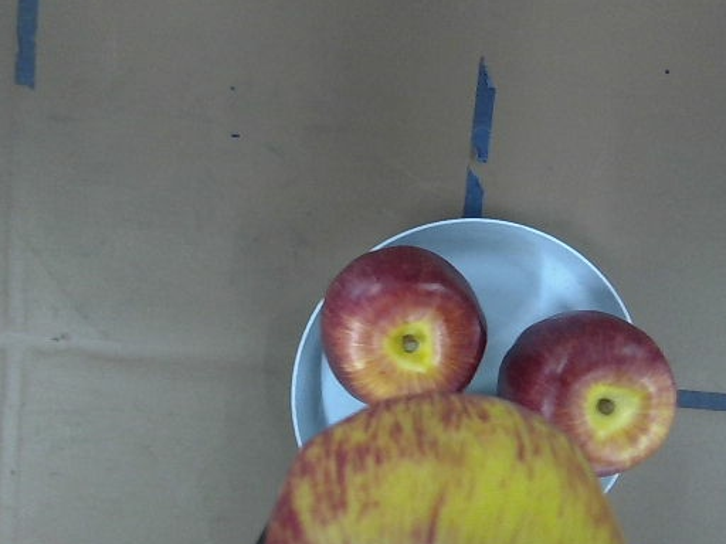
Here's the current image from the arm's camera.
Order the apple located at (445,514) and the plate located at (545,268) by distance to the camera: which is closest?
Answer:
the apple
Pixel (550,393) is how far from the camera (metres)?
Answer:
0.284 metres
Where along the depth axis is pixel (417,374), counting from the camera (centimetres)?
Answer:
28.3 centimetres
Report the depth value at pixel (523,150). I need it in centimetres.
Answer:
34.5 centimetres
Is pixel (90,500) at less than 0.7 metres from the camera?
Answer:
yes
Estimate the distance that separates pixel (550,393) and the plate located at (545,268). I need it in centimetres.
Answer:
8.1 centimetres
